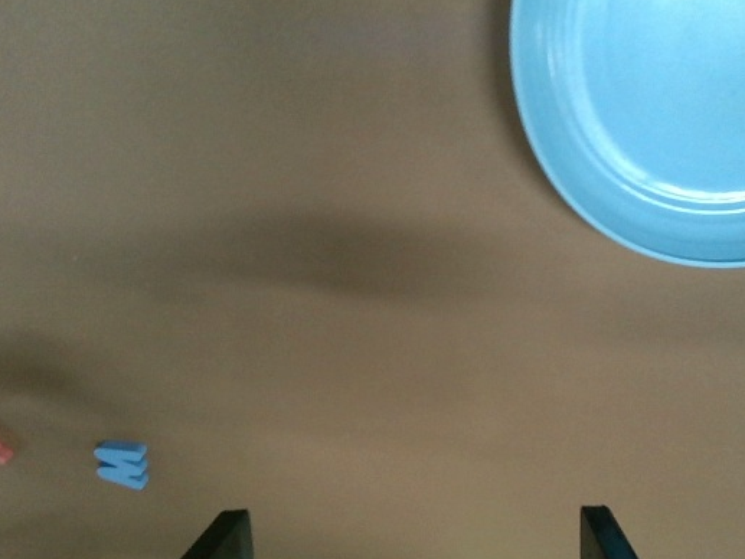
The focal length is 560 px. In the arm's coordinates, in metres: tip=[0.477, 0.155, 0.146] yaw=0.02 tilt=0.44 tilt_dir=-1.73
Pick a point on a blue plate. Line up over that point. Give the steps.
Blue plate: at (739, 110)
Spot straight below the gripper: (454, 278)
Offset right in the image: about 0.123 m
Offset up in the image: about 0.088 m
Image right, in the arm's axes = (cos(yaw), sin(yaw)) = (cos(0.02), sin(0.02)) = (1.000, 0.020)
Image up, in the arm's axes = (-sin(yaw), cos(yaw)) = (-0.020, 1.000)
Move = offset right * image right + offset up * image up = 0.123 * (1.000, 0.020) + 0.088 * (-0.020, 1.000) = (0.121, 0.090) m
Target = tip + move = (0.477, 0.155) + (0.121, 0.090) = (0.598, 0.245) m
Length of the move = sqrt(0.121^2 + 0.090^2) = 0.151 m
Lined up to begin with (within 0.02 m)? 0.151 >= 0.02, so no
